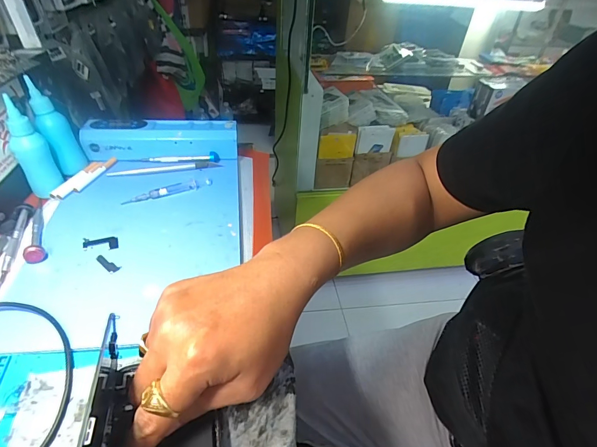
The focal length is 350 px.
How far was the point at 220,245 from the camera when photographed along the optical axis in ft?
1.27

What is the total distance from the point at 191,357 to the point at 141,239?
0.22 m

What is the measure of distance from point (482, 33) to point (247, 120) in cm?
161.9

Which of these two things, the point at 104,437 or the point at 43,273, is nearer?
the point at 104,437

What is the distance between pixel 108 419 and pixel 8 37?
0.60m

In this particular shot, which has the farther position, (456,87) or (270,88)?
(270,88)

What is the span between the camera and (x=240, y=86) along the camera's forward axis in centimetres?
257.2

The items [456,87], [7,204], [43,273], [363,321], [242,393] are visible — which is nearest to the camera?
[242,393]

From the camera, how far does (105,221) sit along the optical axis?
401 mm

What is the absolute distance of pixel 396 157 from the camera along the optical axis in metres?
1.12

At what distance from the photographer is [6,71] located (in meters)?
0.39

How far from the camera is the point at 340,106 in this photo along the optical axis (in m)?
1.02

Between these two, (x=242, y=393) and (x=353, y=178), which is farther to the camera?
(x=353, y=178)

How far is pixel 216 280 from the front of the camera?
0.826ft

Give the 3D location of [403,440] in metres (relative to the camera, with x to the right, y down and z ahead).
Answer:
(0.143, 0.296, 0.481)

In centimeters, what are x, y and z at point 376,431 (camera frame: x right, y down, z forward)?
(10.9, 29.3, 49.5)

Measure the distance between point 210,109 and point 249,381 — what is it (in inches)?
92.16

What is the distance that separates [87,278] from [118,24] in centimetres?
102.9

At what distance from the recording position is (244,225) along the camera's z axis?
0.43 metres

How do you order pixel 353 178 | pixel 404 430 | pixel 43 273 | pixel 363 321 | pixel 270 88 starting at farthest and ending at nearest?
pixel 270 88 → pixel 363 321 → pixel 353 178 → pixel 404 430 → pixel 43 273

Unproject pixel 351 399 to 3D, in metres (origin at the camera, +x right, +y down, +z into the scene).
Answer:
(0.076, 0.252, 0.504)

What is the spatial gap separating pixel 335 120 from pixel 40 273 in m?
0.83

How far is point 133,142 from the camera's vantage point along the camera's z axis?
1.620 feet
